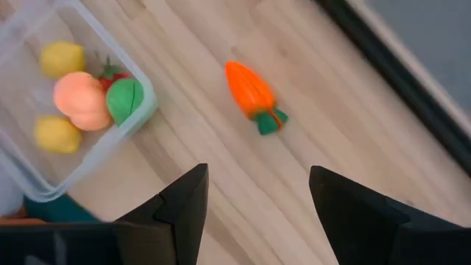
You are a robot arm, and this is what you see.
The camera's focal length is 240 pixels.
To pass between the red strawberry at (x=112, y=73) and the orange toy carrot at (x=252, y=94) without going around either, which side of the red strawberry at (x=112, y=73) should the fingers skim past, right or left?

Right

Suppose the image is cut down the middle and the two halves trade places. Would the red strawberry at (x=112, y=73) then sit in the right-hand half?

Yes

